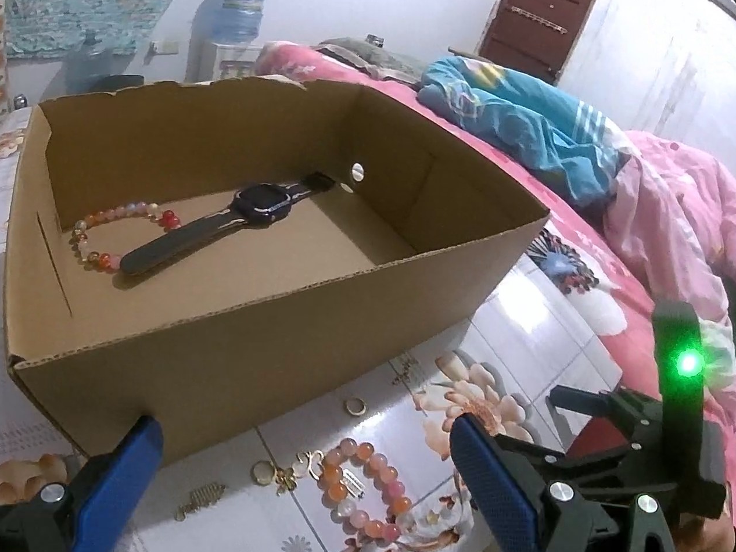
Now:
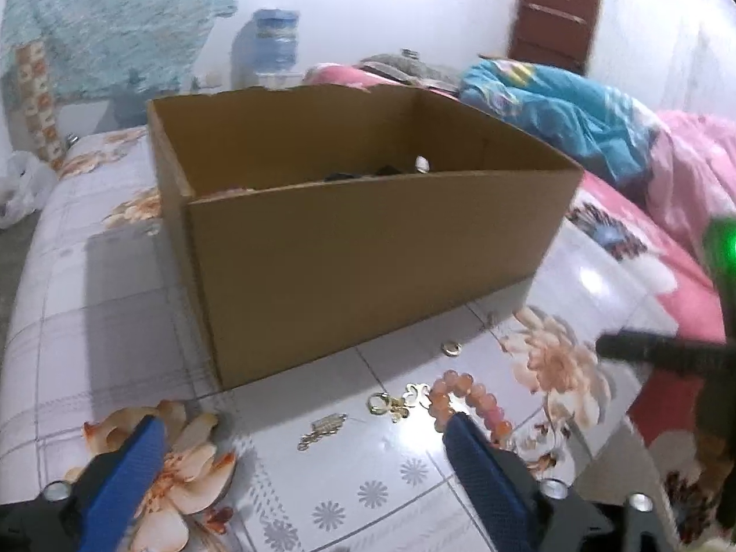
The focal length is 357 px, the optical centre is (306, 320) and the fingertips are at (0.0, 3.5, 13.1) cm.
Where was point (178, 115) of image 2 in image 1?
[71, 117]
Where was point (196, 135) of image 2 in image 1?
[91, 139]
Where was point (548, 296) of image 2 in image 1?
[480, 337]
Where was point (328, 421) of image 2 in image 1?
[207, 490]
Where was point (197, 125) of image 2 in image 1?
[94, 128]
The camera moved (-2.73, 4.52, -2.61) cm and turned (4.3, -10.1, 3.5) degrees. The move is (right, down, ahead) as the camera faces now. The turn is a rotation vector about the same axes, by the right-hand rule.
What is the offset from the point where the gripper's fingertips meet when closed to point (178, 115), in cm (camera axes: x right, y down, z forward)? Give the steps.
In image 1: (71, 117)
Lens distortion: too large to triangulate
Depth ~ 25.3 cm
Right of the camera ~ -10.9 cm
Down from the camera ~ -17.5 cm
From the fingertips = (right, down, depth) - fingertips = (-10.9, -17.5, 25.3) - (0.0, 3.5, 13.1) = (-10.9, -21.0, 12.2) cm
Between the fingers? no
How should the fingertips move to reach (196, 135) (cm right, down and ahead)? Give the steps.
In image 1: (91, 139)
Lens distortion: too large to triangulate
Depth ~ 27.4 cm
Right of the camera ~ -9.7 cm
Down from the camera ~ -16.3 cm
From the fingertips = (right, down, depth) - fingertips = (-9.7, -16.3, 27.4) - (0.0, 3.5, 13.1) = (-9.7, -19.8, 14.3) cm
Between the fingers? no
